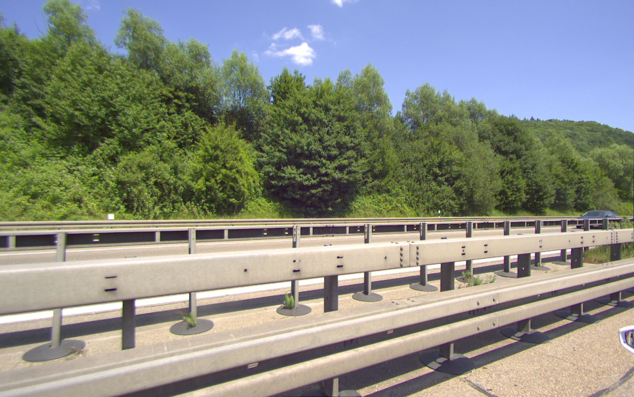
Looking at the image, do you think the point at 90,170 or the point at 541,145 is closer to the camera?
the point at 90,170

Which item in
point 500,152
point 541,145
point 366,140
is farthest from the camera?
point 541,145

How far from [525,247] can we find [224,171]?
836 inches

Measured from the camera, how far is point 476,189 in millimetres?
34795

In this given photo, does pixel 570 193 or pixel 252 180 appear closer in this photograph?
pixel 252 180

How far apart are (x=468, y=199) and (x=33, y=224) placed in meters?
36.5

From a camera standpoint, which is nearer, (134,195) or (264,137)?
(134,195)

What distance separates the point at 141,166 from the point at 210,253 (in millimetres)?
14382

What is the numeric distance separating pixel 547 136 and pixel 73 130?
66036 millimetres

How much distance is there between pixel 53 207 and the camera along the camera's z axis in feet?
59.7

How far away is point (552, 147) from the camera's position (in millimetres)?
55553

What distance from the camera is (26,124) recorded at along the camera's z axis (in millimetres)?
22524

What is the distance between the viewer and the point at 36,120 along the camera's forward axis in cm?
2055

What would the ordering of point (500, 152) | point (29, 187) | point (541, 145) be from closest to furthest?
point (29, 187) < point (500, 152) < point (541, 145)

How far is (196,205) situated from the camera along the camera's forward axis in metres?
22.2

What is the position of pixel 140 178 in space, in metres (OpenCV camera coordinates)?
(-11.62, -1.41, 21.12)

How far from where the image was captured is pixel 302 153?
25.5 meters

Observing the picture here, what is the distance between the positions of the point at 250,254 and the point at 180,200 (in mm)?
14653

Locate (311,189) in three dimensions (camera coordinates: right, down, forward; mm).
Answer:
(-594, -836, 24740)

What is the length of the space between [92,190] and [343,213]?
59.3 ft

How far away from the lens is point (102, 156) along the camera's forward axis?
70.7ft

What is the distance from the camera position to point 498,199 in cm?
4069

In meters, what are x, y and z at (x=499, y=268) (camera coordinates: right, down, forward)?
(4.08, 1.48, 7.38)
